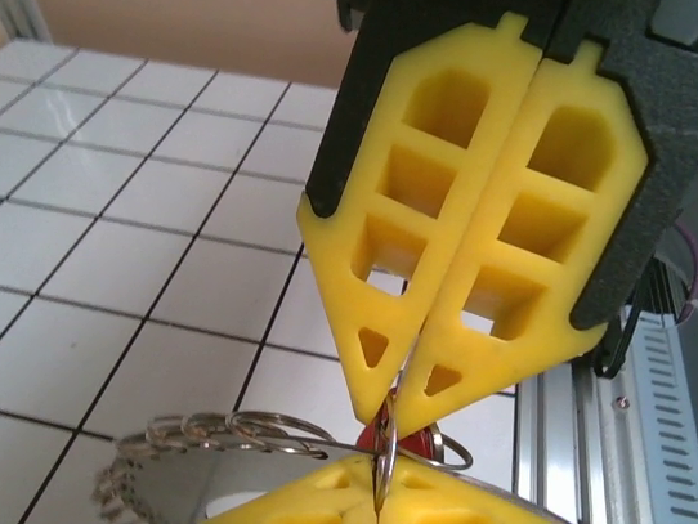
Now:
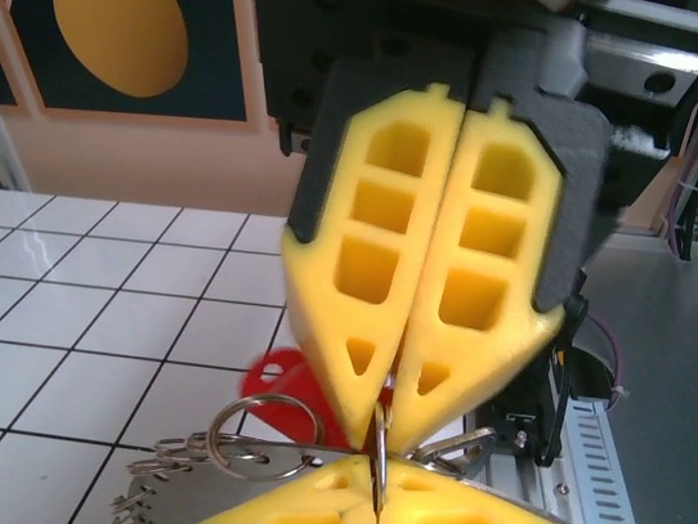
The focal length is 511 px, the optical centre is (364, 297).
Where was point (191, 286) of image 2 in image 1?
[225, 158]
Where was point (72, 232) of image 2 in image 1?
[97, 91]
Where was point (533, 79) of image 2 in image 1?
moved
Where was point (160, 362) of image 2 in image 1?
[192, 236]
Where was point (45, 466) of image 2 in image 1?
[74, 335]
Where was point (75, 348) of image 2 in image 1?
[102, 215]
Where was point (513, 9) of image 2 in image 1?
moved
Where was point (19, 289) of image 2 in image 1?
[44, 149]
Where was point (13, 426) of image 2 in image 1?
[41, 291]
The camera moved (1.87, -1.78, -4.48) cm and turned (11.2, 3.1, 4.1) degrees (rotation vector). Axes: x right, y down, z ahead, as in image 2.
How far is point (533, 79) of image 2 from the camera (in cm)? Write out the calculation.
In image 1: it moved, so can't triangulate
Estimated depth ≈ 9.6 cm
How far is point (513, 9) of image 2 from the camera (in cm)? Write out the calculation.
In image 1: it moved, so can't triangulate
Estimated depth ≈ 10.1 cm
